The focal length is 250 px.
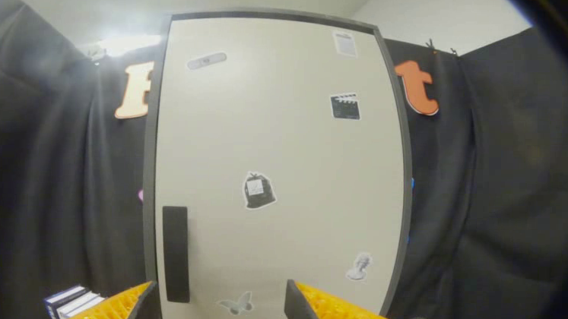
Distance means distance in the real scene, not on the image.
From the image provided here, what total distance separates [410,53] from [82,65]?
1406mm

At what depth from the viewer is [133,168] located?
0.788 m

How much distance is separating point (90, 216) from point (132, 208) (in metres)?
0.203

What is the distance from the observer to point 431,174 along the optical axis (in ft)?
2.120

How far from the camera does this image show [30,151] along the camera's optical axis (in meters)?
0.507

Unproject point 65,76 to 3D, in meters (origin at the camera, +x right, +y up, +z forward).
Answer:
(-0.813, 0.423, 0.647)

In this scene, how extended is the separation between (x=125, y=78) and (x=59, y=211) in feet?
2.275

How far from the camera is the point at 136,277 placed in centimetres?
70.5

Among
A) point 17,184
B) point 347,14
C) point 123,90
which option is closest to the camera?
point 17,184

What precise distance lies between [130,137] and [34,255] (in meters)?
0.643

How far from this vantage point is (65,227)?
642mm

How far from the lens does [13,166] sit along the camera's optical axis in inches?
16.65

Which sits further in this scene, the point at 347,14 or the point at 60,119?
the point at 347,14

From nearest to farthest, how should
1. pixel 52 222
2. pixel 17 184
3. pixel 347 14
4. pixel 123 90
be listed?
1. pixel 17 184
2. pixel 52 222
3. pixel 123 90
4. pixel 347 14

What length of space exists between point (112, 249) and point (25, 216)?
378 millimetres

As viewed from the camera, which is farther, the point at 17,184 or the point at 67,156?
the point at 67,156

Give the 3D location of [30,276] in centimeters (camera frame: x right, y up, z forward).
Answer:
(-82.2, -43.8, 40.3)

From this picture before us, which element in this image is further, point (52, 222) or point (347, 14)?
point (347, 14)

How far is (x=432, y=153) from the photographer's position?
0.650 meters

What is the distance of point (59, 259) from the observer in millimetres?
572

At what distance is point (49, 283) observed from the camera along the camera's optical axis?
18.68 inches

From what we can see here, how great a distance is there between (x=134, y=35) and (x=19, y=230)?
1.851m

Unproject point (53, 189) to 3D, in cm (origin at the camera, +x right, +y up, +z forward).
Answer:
(-83.5, -10.3, 62.0)
